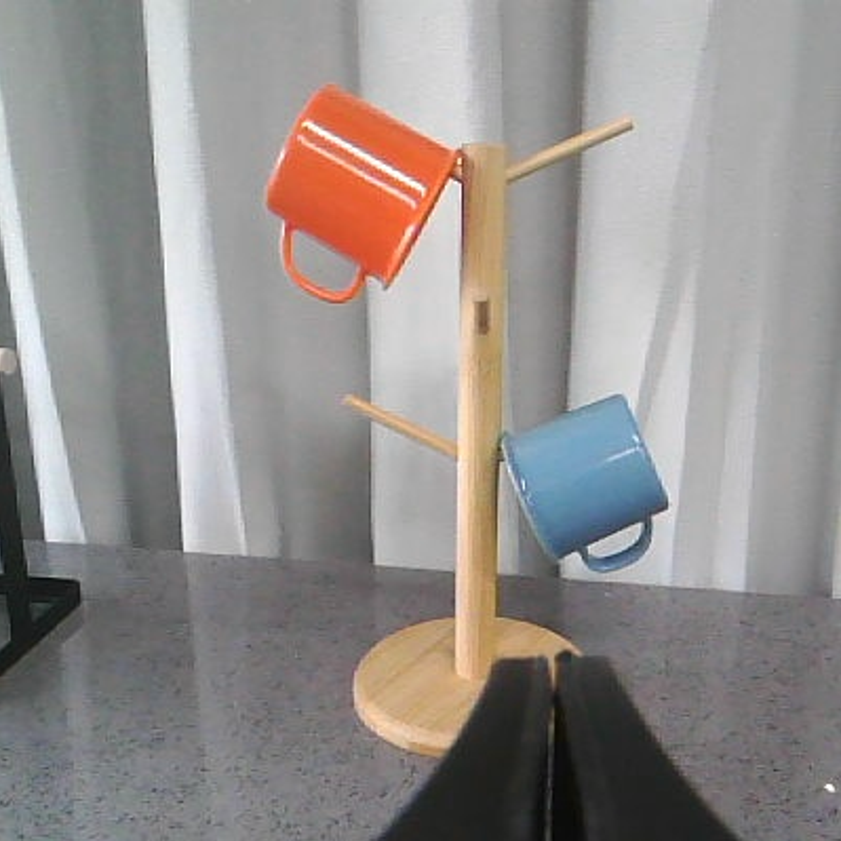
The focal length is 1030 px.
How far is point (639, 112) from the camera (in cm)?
59.3
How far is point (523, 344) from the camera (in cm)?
67.1
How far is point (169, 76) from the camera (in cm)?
62.5
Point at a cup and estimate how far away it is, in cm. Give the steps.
Position in the image: (584, 475)
Edge pixels: (525, 515), (655, 466)
Span in the image = √((655 - 525)² + (515 - 466)²) = 139 px
Real span ≈ 6.8 cm
Distance from the camera = focal length · real span / span in the image = 1030 · 6.8 / 139 = 50.4 cm
